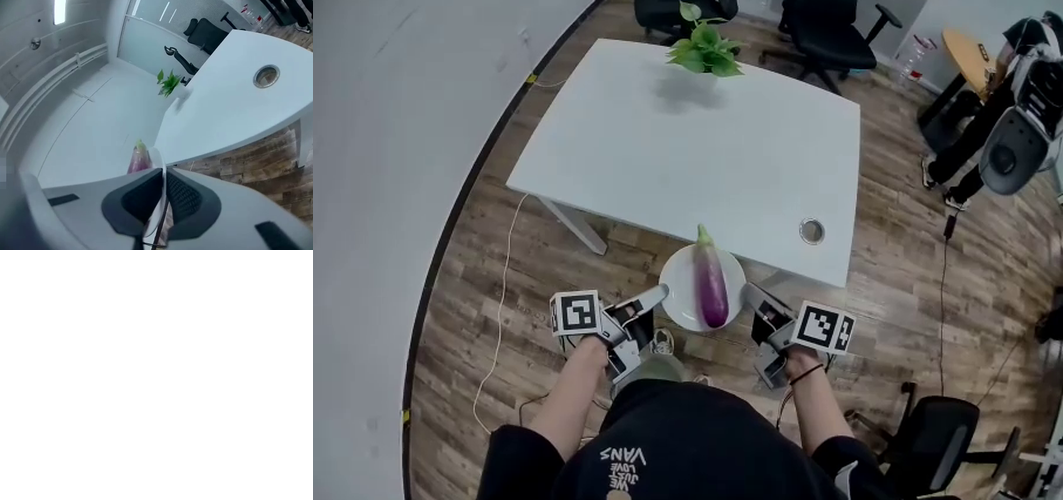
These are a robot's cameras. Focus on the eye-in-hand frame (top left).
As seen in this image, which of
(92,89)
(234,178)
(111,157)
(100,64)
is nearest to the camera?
(234,178)

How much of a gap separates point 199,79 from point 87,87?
237.8 centimetres

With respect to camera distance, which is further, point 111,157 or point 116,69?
point 116,69

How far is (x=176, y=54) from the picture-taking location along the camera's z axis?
1271 mm

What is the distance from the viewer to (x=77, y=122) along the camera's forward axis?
1510mm

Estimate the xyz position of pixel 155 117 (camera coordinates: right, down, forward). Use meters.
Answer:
(-0.028, -0.158, 1.982)

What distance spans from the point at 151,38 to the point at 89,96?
71.41 inches

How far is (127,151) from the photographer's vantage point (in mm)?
1561

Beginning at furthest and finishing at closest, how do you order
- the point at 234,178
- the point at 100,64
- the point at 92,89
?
1. the point at 100,64
2. the point at 92,89
3. the point at 234,178

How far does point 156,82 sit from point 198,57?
122.5 cm

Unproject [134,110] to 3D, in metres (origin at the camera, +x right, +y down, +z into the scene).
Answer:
(-0.455, -0.309, 1.932)

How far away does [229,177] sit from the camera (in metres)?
0.690

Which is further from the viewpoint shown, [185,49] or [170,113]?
[185,49]

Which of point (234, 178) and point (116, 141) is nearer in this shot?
point (234, 178)

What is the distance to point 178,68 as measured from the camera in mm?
1991

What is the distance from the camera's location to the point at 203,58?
161.2 centimetres

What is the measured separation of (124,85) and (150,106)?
826mm

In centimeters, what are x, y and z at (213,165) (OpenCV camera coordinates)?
(66.4, 48.2, 93.9)

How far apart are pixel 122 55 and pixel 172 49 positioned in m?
1.574

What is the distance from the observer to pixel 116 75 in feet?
7.329

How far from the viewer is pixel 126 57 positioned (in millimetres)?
2168

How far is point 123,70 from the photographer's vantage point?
2.358m

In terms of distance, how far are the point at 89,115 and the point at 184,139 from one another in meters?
1.903
